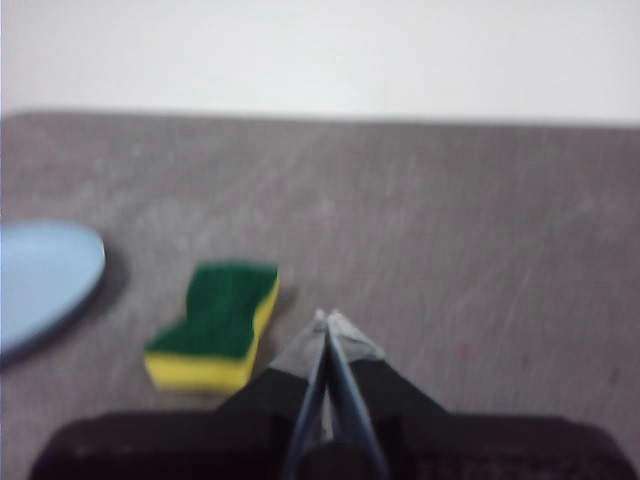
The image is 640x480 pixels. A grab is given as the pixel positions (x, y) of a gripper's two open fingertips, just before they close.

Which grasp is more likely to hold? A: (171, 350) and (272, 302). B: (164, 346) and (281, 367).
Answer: B

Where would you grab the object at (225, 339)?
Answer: [[179, 312], [275, 344]]

